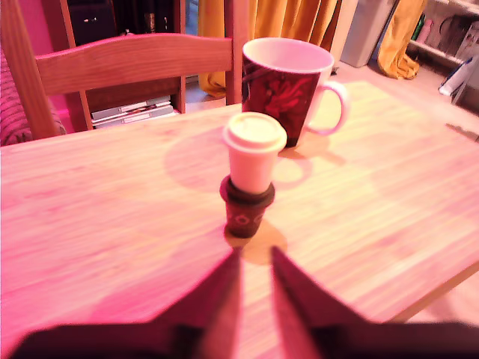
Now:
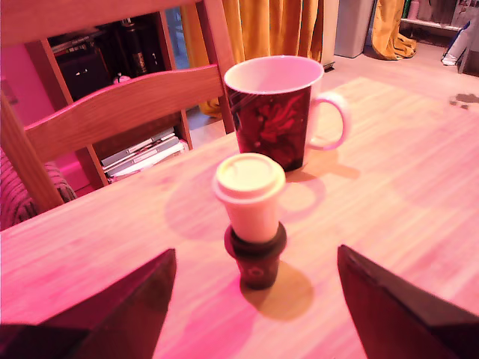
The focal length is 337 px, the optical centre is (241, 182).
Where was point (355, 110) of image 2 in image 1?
[352, 107]
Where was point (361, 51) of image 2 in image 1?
[366, 63]
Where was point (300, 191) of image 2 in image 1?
[290, 166]
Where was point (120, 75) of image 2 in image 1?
[128, 32]
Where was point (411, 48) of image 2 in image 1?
[413, 71]
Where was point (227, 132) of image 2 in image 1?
[229, 104]
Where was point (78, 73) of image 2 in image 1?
[86, 20]
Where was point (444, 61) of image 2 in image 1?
[440, 90]
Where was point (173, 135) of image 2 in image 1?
[168, 104]
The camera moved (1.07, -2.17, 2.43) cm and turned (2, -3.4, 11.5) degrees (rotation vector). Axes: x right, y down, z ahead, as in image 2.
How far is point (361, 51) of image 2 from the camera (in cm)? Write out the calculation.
Same point in image 1: (366, 63)
Lens distortion: small
Without the rotation = (366, 63) rotated by (-2, 3.4, -11.5) degrees = (362, 49)
Parallax in y = 49 - 51 = -2 px, too small to triangulate
Depth by eye ≈ 250.9 cm
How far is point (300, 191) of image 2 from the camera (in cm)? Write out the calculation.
Same point in image 1: (290, 166)
Lens distortion: small
Without the rotation = (290, 166) rotated by (-2, 3.4, -11.5) degrees = (307, 166)
Parallax in y = 166 - 191 = -25 px
Pixels from centre = 166 - 182 = -16 px
Depth = (focal length * move down - pixels from centre * move ahead) / parallax = (337 * (-2.17) - (-16) * 2.43) / (-25) = (-731.29 - (-38.88)) / (-25) = -692.41 / (-25) = 27.7 cm
